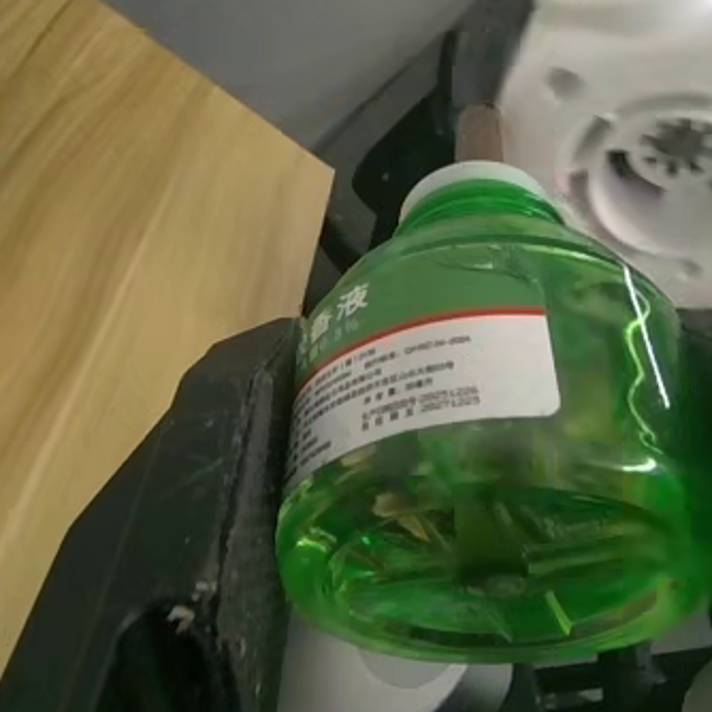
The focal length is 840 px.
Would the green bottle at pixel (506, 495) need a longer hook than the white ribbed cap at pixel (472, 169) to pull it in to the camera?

no

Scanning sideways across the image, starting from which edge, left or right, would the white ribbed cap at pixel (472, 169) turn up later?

left

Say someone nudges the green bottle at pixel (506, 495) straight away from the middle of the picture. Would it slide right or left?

right

